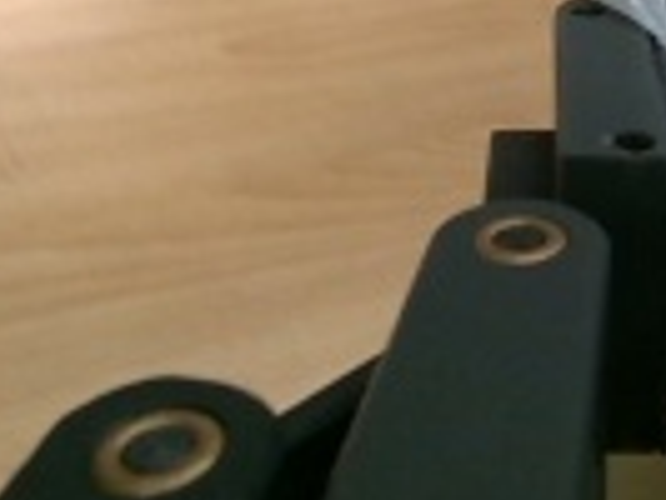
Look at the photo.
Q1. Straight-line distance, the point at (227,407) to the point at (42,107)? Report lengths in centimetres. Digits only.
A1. 26.3

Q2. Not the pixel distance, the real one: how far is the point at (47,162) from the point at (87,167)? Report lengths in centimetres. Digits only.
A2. 1.0

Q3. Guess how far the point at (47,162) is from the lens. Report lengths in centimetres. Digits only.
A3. 30.6

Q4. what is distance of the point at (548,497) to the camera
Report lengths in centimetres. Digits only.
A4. 5.7

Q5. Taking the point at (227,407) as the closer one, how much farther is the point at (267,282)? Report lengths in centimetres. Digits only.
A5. 22.5

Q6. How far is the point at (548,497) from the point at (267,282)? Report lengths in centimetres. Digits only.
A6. 23.8

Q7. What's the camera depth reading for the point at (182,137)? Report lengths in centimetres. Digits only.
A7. 32.0

